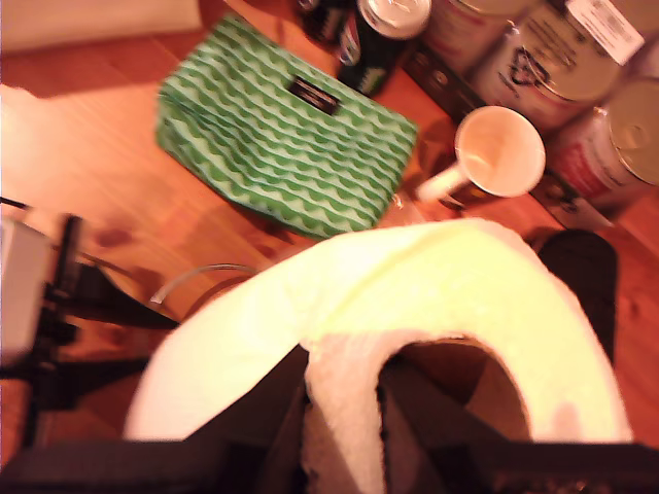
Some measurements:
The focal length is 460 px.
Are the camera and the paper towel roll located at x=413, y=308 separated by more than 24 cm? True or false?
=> False
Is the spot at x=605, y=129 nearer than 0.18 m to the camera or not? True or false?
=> False
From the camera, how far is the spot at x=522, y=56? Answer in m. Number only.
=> 0.397
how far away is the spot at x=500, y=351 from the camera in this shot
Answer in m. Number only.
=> 0.106
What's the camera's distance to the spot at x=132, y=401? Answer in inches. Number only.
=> 15.3
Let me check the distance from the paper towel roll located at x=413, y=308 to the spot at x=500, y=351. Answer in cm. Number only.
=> 2.2
